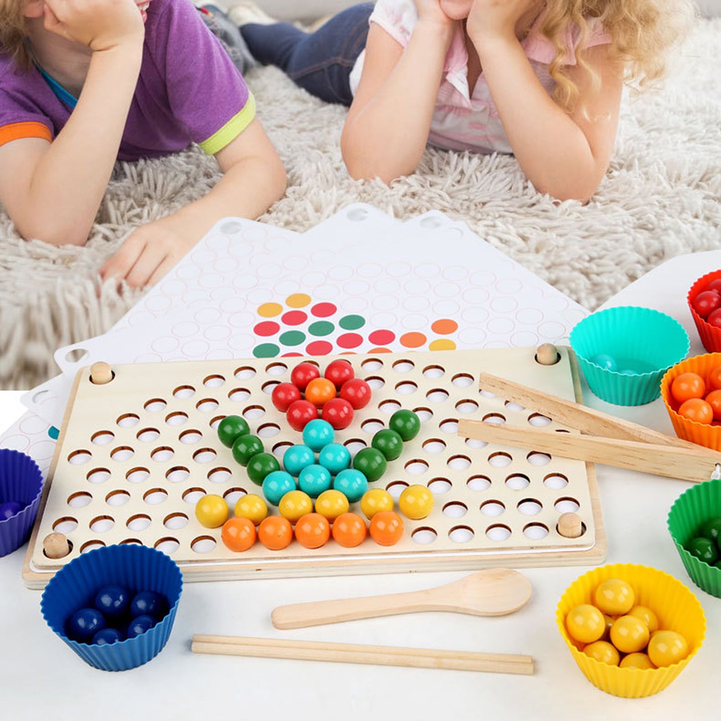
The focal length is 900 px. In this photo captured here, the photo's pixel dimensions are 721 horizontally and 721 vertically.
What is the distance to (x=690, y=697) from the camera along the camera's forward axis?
0.41 m

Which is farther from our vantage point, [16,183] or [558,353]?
[16,183]

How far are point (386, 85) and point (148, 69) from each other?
0.28 meters

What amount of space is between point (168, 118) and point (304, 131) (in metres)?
0.17

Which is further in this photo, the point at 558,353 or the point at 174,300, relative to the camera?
the point at 174,300

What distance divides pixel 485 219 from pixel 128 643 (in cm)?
61

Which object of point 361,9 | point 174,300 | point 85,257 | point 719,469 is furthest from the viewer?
point 361,9

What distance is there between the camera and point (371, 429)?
0.56 metres

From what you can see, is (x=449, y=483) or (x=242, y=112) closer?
(x=449, y=483)

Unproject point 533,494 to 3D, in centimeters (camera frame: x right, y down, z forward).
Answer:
(10, 8, 51)

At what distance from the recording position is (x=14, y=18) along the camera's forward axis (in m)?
0.93

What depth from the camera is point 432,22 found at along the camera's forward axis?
3.28 feet

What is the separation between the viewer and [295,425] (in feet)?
1.84

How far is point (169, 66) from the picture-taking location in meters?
1.02

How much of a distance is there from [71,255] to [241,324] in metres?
0.29

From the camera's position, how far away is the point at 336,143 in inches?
43.3

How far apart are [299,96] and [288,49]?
0.13 metres

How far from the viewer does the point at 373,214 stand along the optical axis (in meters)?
0.82

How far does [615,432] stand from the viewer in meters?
0.54

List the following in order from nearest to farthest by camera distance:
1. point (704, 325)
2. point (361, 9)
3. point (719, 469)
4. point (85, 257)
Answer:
point (719, 469) → point (704, 325) → point (85, 257) → point (361, 9)

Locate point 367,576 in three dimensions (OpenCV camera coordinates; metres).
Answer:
(0.00, 0.12, 0.48)

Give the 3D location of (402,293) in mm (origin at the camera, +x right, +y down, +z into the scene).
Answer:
(33, -54, 715)

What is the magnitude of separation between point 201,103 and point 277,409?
0.56 metres
